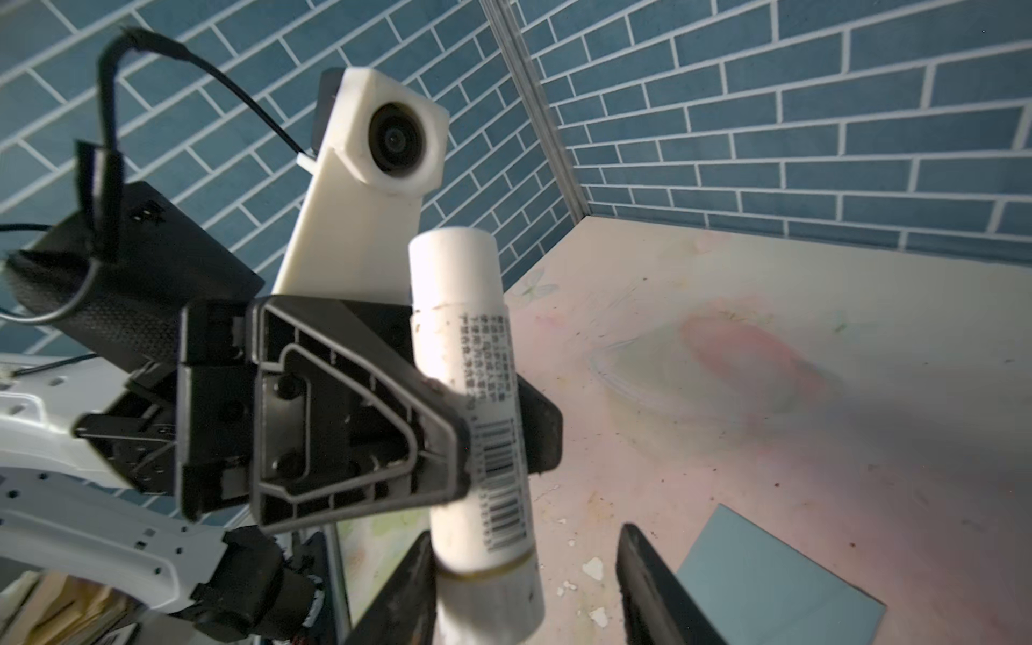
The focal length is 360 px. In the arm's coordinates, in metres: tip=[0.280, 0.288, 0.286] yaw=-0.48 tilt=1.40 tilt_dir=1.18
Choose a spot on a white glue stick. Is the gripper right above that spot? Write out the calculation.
White glue stick: pixel (474, 345)
Where the gripper would land: (521, 545)
Offset right in the picture: about 0.010 m, after correcting for the viewing angle (in raw pixels, the point is left of the landing spot)
Offset up in the picture: about 0.024 m
Picture right, in the arm's axes = (cos(yaw), sin(yaw)) = (cos(-0.48), sin(-0.48)) = (0.887, -0.462)
Picture up, in the arm's axes = (-sin(yaw), cos(yaw)) = (0.462, 0.887)
Move = offset right * picture right + offset up * picture up = 0.010 * (0.887, -0.462) + 0.024 * (0.462, 0.887) = (0.020, 0.017) m
New position = tip + move = (0.280, 0.288) + (0.020, 0.017) = (0.300, 0.305) m
Distance to move = sqrt(0.020^2 + 0.017^2) = 0.026 m
Lined up (within 0.02 m)? 0.026 >= 0.02, so no
